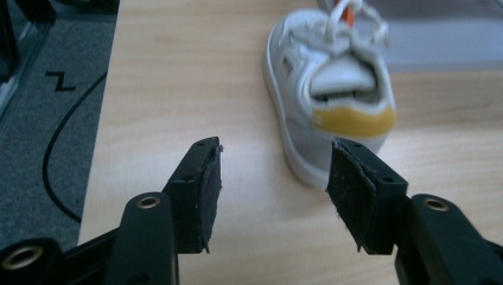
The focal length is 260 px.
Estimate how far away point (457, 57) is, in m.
0.259
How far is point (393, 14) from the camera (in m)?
0.286
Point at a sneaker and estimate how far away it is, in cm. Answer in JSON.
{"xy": [328, 77], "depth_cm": 15.8}
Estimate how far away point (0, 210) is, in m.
0.744
